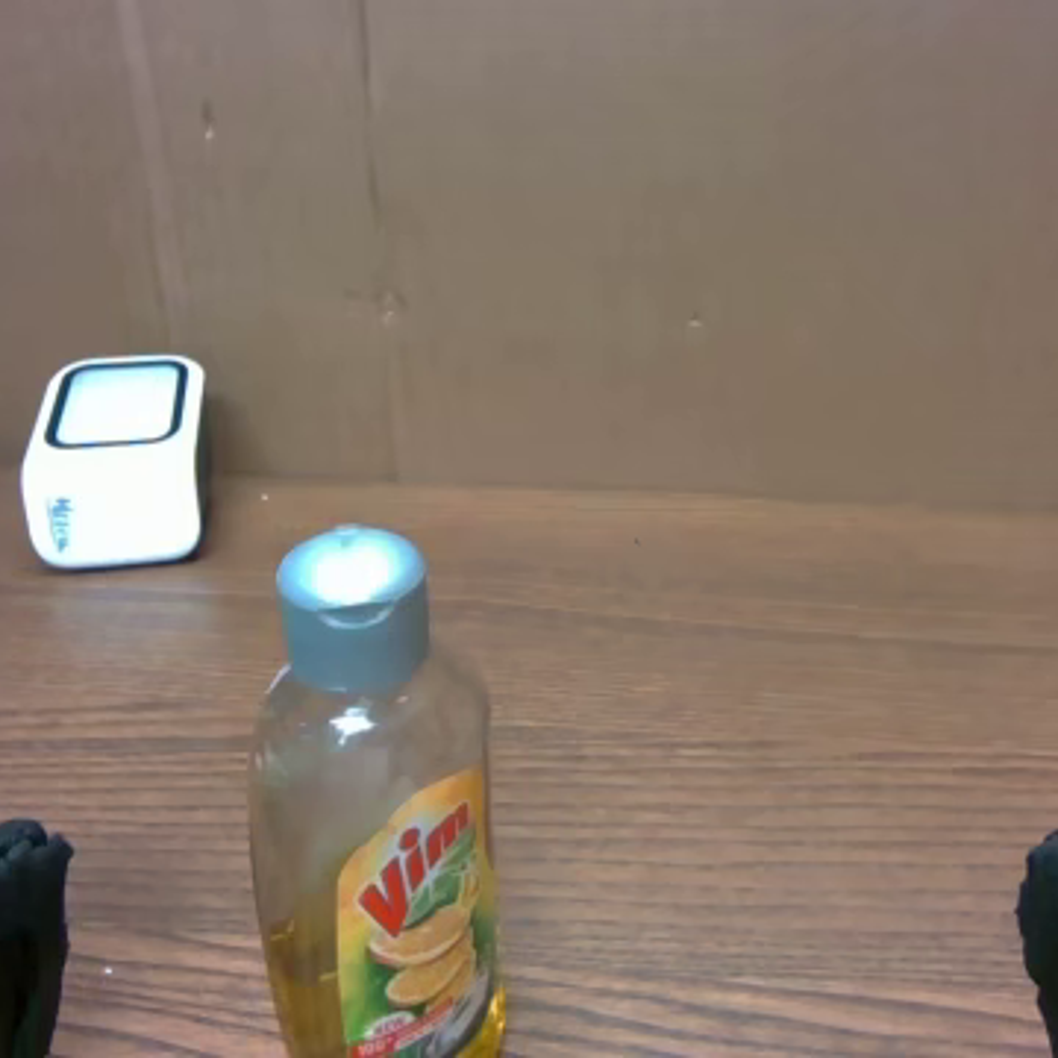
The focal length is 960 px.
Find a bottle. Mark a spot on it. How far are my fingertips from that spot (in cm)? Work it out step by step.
Where the fingertips would meet: pixel (565, 873), depth ≈ 9.5 cm
Bottle: pixel (371, 803), depth ≈ 20.6 cm
Ahead = object depth − fingertip depth = 20.6 − 9.5 = 11.1 cm
Right of the fingertips ≈ -4.2 cm
Down from the fingertips ≈ 2.6 cm
Distance = √(ahead² + right² + down²) = √(11.1² + (-4.2)² + 2.6²) = 12.1 cm
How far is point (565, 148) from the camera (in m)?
0.54
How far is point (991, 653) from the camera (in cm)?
45.9
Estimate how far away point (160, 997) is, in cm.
28.6
